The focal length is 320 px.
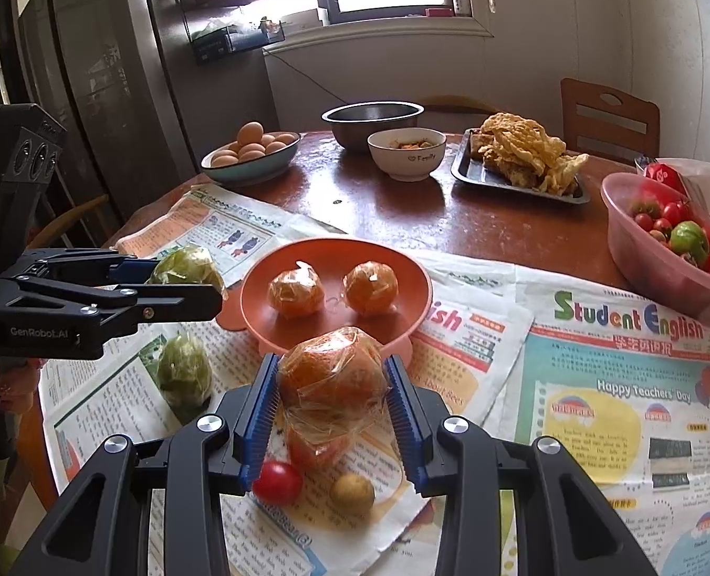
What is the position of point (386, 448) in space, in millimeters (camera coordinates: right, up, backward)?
(21, -98, -178)

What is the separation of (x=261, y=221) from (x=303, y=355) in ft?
1.052

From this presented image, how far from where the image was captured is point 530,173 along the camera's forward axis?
1.267ft

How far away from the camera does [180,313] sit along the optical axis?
135mm

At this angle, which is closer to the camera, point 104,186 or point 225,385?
point 225,385

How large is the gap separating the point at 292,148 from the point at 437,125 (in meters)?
0.871

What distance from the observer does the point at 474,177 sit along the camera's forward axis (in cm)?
44.0

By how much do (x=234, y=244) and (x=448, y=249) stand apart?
248mm

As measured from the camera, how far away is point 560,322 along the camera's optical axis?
229 millimetres

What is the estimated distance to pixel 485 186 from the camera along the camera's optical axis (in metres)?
0.381

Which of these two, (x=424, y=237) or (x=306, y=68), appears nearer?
(x=424, y=237)

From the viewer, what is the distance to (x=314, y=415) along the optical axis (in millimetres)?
98

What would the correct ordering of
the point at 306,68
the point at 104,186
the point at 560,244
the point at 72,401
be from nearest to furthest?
1. the point at 72,401
2. the point at 560,244
3. the point at 104,186
4. the point at 306,68

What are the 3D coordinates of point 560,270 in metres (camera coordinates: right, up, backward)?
(0.207, 0.017, -0.277)

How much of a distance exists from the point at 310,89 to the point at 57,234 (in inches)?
44.84

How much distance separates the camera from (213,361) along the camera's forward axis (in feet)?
0.791

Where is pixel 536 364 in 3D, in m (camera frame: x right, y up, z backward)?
(0.135, -0.056, -0.207)

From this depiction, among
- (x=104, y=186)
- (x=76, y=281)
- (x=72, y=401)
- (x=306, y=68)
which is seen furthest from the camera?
(x=306, y=68)

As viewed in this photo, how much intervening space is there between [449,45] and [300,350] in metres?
1.277

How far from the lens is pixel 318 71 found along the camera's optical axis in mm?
1088

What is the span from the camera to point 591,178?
1.405 feet

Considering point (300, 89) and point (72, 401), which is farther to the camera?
point (300, 89)

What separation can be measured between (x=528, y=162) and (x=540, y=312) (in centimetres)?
24.8
